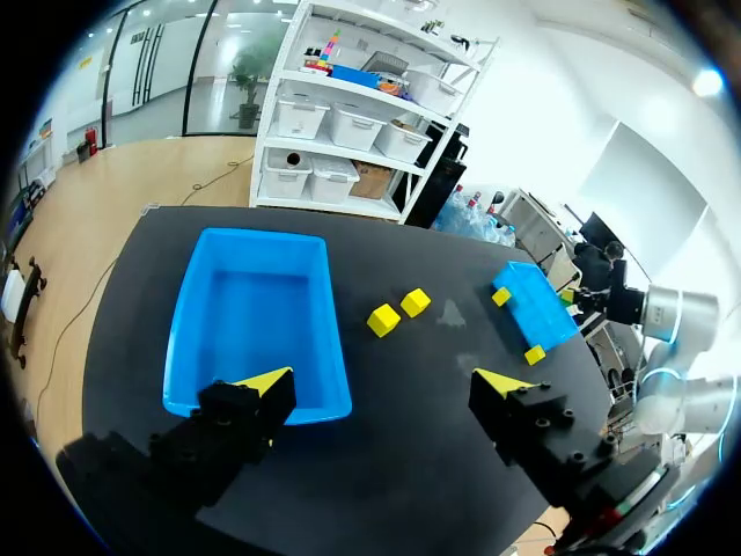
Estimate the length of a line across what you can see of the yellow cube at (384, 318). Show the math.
Physical span ≈ 4.0 cm
Edges: (373, 330), (393, 309)
Span in the image = √((393 - 373)² + (330 - 309)²) = 29 px
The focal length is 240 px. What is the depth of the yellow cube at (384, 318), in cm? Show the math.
Depth = focal length × physical span / span in the image = 240 × 4.0 / 29 = 33.1 cm
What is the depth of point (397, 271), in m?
0.453
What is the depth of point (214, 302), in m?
0.263
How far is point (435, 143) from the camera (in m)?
1.549
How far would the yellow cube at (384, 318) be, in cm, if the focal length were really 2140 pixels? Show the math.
Depth = focal length × physical span / span in the image = 2140 × 4.0 / 29 = 295.2 cm
